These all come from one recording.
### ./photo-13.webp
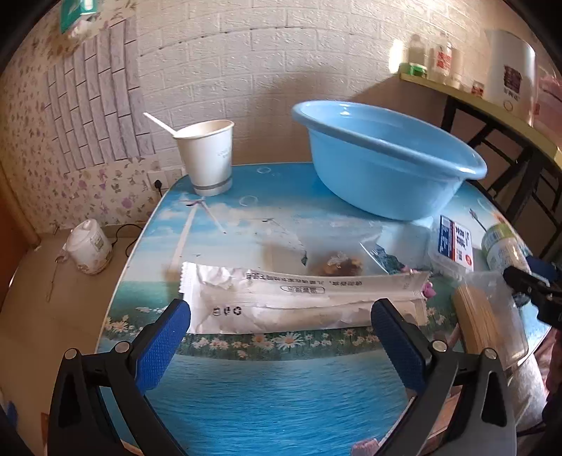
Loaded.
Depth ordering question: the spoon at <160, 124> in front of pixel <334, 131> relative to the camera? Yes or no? no
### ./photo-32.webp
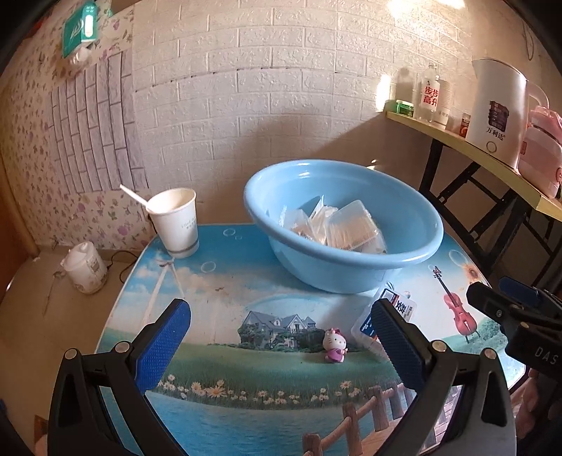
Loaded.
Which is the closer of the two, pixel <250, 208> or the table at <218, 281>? pixel <250, 208>
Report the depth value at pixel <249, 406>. roughly 14.3cm
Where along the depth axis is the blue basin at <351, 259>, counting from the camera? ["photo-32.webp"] roughly 15.8cm
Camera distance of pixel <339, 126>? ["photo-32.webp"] roughly 61.9cm
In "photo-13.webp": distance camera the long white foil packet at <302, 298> roughly 13.6cm
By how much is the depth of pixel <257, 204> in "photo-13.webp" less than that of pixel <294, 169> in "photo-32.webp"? 9.3cm
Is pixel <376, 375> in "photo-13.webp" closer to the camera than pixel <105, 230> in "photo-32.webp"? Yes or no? yes
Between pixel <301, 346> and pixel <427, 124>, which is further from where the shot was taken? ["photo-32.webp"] pixel <427, 124>
